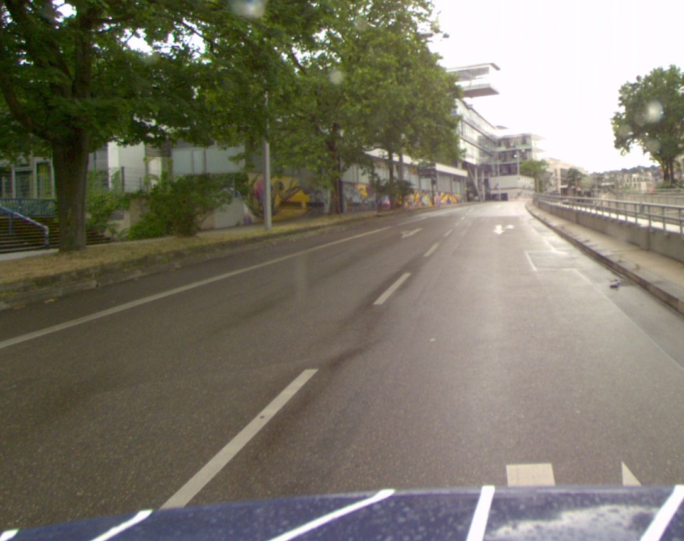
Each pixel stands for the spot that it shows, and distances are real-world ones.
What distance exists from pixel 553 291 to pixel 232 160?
2313cm

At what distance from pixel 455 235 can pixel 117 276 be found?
1126 cm

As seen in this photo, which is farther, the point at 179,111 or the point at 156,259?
the point at 179,111

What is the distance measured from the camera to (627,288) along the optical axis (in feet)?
27.3

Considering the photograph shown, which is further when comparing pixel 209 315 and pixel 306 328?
pixel 209 315

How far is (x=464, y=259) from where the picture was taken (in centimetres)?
1377

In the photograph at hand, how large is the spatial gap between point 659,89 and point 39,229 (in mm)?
70777

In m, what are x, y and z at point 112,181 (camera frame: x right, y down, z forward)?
(-11.79, -5.06, 35.27)

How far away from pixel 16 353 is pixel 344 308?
3.86m

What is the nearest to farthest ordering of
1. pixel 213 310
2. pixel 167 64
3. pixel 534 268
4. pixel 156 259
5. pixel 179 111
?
pixel 213 310 < pixel 534 268 < pixel 156 259 < pixel 179 111 < pixel 167 64

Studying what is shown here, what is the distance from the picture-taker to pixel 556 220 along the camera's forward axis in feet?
79.7

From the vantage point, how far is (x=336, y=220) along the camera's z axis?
29.6 metres

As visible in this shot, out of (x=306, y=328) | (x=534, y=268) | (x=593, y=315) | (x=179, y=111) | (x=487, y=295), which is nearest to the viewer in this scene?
(x=593, y=315)

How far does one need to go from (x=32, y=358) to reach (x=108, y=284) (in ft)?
16.8

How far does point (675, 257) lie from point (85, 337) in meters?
9.04

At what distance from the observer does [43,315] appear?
10.6 metres

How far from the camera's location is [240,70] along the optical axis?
59.2ft

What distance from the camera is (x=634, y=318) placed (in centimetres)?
669

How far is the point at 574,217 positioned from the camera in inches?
841

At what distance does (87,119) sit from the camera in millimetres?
14194

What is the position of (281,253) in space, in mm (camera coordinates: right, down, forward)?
(-1535, -572, 18317)

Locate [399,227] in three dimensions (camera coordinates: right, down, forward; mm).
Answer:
(3040, -2133, 28154)

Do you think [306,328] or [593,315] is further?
[306,328]
